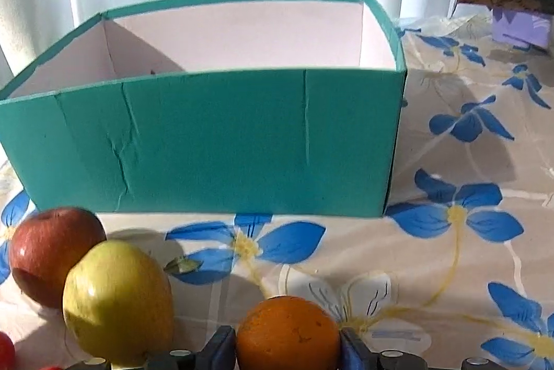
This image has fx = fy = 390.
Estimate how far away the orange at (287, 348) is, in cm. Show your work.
True span ≈ 3.3 cm
Endpoints: (236, 348), (339, 348)
Span in the image = 339 − 236 = 103 px
Depth = focal length × true span / span in the image = 390 × 3.3 / 103 = 12.5 cm
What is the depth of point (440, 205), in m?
0.269
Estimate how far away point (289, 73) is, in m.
0.188
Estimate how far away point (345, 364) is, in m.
0.116
